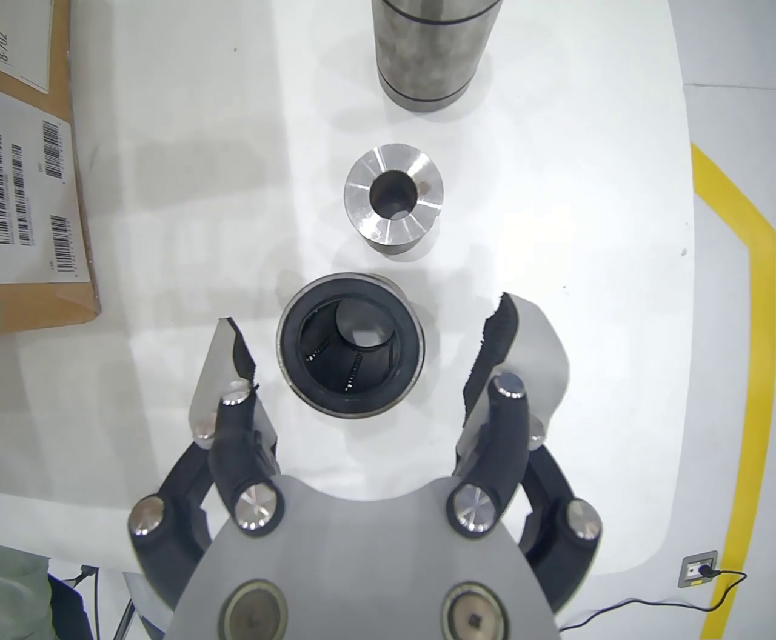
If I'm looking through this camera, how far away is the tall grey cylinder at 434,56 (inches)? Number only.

4.3

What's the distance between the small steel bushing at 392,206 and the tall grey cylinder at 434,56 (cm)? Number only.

6.3

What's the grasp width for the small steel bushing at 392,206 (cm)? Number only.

3.8

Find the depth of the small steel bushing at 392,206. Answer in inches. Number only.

4.4

